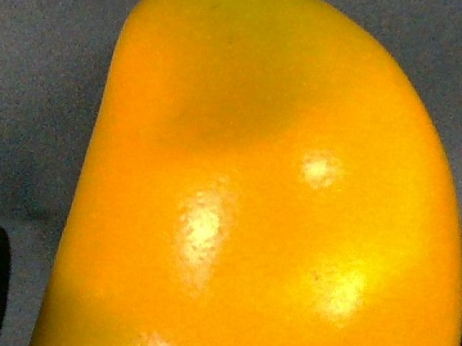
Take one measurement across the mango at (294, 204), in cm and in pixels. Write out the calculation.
Physical size: about 5.5 cm
Opposite edges: (72, 204), (457, 204)
Apparent size = 457 - 72 = 385 px
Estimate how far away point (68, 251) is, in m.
0.076
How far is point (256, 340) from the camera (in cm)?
6.1
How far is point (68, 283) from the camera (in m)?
0.073
